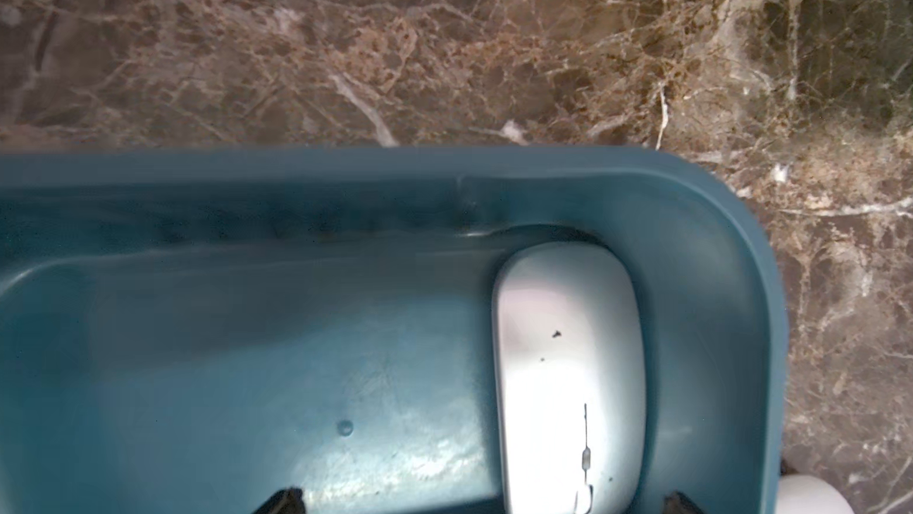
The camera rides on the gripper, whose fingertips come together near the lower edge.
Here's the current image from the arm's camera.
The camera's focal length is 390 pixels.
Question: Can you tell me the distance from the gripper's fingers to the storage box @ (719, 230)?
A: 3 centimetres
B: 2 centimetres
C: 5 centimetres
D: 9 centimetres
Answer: D

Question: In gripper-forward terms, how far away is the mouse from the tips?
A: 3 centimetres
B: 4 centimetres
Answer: B

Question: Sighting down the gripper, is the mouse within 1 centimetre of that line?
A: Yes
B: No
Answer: B

